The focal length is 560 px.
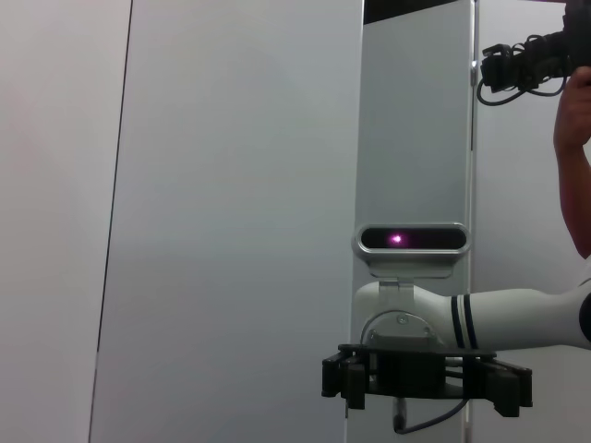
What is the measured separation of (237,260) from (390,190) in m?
0.738

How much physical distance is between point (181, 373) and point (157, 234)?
222 mm

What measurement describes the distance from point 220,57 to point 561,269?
3.121 ft

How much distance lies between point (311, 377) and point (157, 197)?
1.229 ft

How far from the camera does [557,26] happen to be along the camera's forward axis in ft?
4.780

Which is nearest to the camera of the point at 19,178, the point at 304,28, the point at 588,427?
the point at 19,178

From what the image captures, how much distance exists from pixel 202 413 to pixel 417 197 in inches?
33.45

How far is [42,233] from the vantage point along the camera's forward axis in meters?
0.752

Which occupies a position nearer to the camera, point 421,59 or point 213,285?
point 213,285

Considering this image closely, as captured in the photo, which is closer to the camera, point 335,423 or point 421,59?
point 335,423

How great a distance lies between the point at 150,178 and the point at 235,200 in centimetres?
14.2

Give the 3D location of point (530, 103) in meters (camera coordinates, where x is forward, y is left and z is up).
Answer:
(1.415, -0.600, 0.300)

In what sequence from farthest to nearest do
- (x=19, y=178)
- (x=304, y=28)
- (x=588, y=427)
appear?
1. (x=588, y=427)
2. (x=304, y=28)
3. (x=19, y=178)

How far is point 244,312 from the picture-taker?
0.889 metres

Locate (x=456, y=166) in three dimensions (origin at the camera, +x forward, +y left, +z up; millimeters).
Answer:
(1448, -428, 148)

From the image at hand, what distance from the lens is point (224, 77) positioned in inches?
36.51

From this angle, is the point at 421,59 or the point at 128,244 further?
the point at 421,59

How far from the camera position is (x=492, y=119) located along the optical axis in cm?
143.9

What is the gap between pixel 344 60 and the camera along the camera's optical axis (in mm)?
932

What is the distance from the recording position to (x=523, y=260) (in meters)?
1.375

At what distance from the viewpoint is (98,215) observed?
34.12 inches

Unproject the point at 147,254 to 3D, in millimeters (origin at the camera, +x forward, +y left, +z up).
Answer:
(901, 227, -48)

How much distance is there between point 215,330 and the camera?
889 millimetres
